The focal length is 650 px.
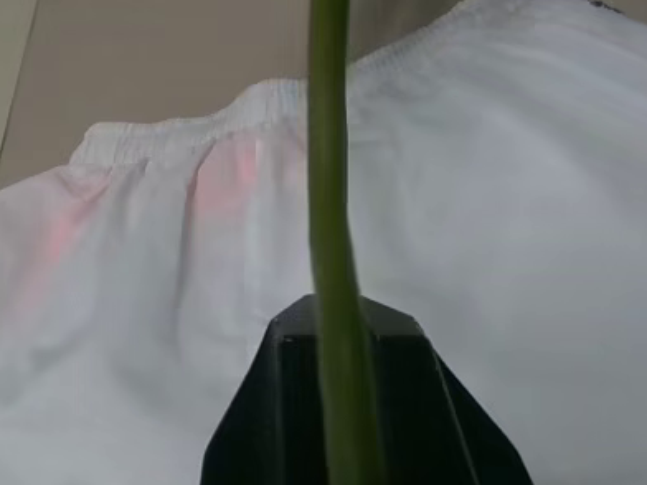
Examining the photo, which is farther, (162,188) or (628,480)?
(162,188)

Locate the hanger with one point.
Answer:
(329, 134)

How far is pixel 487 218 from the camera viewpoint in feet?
0.815

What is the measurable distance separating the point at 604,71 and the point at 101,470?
0.248 meters

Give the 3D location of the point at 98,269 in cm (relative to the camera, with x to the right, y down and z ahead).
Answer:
(-10.6, 1.3, 29.8)

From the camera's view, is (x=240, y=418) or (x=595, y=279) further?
(x=595, y=279)

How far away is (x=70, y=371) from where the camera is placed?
0.901 ft

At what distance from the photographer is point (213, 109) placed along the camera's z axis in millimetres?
365

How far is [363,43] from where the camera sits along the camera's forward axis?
346 mm

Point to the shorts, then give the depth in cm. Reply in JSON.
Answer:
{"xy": [568, 266], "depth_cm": 22.8}

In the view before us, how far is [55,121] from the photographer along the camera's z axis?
1.382ft

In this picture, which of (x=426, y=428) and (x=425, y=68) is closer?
(x=426, y=428)

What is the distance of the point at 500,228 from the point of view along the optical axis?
0.244m

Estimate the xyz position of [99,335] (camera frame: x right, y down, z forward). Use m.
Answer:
(-0.098, 0.041, 0.276)

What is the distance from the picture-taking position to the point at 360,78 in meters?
0.309

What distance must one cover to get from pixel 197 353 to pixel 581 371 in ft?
0.456

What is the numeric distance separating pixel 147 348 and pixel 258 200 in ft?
0.265

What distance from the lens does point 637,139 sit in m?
0.239

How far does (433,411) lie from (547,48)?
0.241 metres
